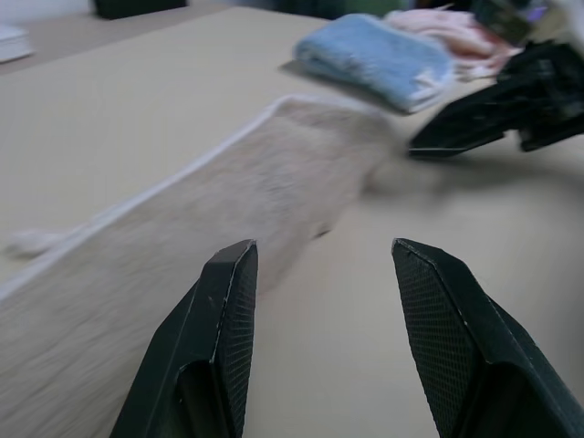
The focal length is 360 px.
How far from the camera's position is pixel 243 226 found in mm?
202

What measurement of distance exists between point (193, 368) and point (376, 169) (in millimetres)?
221

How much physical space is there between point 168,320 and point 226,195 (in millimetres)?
159

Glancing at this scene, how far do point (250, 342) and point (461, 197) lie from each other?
20.3cm

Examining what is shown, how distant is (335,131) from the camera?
298mm

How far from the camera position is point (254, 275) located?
9.7cm

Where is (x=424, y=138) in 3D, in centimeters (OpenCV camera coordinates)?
(9.1, -5.7, 24.7)

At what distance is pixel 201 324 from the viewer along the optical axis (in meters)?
0.065

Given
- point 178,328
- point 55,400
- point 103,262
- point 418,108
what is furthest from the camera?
point 418,108

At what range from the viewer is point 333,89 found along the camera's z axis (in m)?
0.378

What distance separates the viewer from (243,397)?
75mm

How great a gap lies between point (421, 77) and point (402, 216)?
194 mm

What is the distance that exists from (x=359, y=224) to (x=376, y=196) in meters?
0.031

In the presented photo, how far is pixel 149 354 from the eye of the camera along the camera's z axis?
0.203 feet

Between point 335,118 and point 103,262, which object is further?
point 335,118

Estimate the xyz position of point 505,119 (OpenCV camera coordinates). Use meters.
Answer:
(0.133, -0.064, 0.223)

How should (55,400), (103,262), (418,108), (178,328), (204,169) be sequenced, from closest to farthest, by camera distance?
(178,328) → (55,400) → (103,262) → (204,169) → (418,108)

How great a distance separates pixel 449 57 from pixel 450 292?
400mm

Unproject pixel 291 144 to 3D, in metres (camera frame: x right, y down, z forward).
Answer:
(0.000, -0.058, 0.276)

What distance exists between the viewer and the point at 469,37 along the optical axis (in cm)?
43.7

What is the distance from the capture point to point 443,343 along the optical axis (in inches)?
2.80

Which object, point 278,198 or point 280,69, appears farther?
point 280,69

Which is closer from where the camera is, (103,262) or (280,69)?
(103,262)
